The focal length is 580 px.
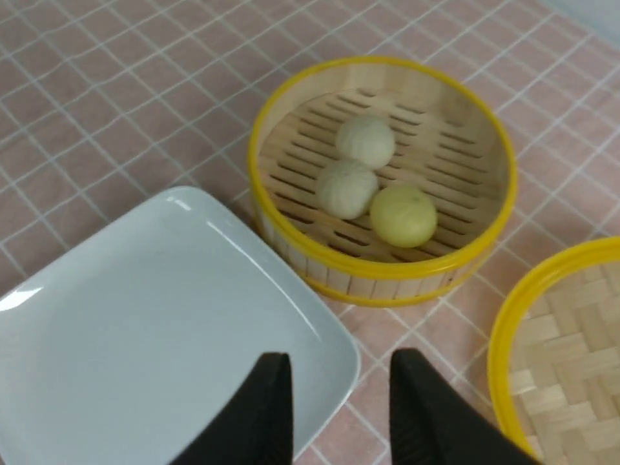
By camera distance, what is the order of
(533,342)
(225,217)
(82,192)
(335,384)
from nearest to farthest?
(335,384), (533,342), (225,217), (82,192)

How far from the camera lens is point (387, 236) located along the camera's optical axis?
18.42 inches

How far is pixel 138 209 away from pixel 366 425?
0.862ft

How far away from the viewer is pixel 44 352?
0.46 metres

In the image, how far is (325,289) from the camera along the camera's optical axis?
0.48 meters

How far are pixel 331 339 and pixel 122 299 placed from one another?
0.577 feet

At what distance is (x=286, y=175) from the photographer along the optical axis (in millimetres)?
525

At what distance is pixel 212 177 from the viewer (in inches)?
21.83

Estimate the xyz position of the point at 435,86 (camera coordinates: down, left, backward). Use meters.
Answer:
(-0.137, -0.117, -0.549)

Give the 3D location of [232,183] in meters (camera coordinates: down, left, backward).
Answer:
(-0.046, 0.073, -0.552)

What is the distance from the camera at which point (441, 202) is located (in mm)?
511

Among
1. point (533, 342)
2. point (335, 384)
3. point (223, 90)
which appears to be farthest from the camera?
point (223, 90)

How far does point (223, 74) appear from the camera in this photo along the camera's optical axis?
2.061 ft

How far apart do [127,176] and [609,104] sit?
19.45 inches

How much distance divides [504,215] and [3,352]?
405 millimetres

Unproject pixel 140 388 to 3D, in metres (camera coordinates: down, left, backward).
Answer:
(0.118, 0.128, -0.445)

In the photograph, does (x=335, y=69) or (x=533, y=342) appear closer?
(x=533, y=342)

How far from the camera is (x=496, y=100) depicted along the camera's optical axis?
0.61m

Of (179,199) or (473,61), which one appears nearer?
(179,199)

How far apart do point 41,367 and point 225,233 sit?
0.18 m

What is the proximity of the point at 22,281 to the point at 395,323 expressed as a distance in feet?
1.03

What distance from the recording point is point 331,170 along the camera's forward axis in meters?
0.48

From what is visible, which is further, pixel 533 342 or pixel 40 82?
pixel 40 82
